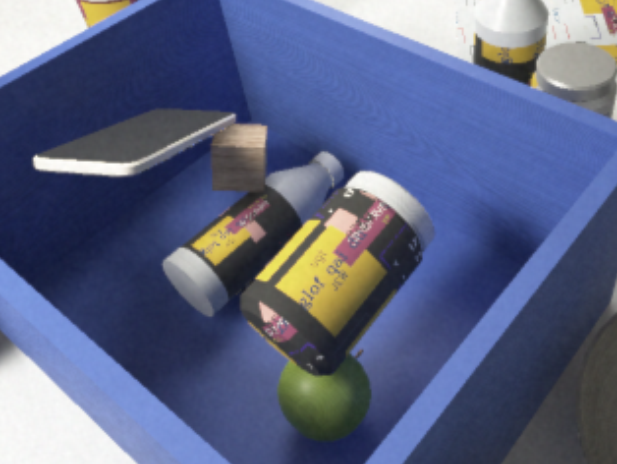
Query: How far into the scene is the bottle @ (511, 22), counting from the camera?
Result: Approx. 58.1 cm.
Query: how far is the phone @ (134, 142) from the bottle @ (511, 22) in real life
Result: Approx. 32.6 cm.
Query: Guess how far the phone @ (134, 142) is from the lens.
Result: Approx. 49.9 cm.
Query: The spot at (191, 132) from the spot at (395, 219), distance?
Result: Approx. 17.9 cm.
Query: what depth is the spot at (122, 126) at
Result: Approx. 54.3 cm.
Query: Note to self: check how much farther the spot at (484, 81) is from the camera than the spot at (452, 449).
Result: Approx. 10.0 cm.
Query: Which one's nearer, the spot at (4, 297) or the spot at (191, 132)?
Result: The spot at (4, 297).
Query: Could you estimate how far the spot at (395, 219) is from the camera?
Result: Approx. 42.2 cm.
